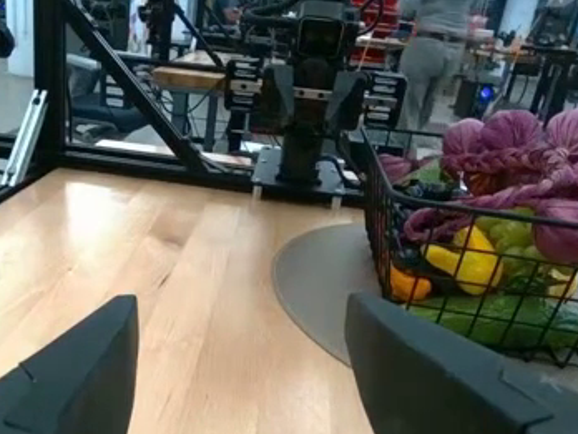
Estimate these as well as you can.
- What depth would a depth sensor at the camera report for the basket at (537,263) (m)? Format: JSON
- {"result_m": 0.430}
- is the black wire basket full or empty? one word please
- full
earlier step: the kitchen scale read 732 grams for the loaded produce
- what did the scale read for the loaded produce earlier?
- 732 grams
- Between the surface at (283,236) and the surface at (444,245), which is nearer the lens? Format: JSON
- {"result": "surface at (444,245)"}
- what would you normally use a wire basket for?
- holding or carrying things
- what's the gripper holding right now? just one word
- nothing
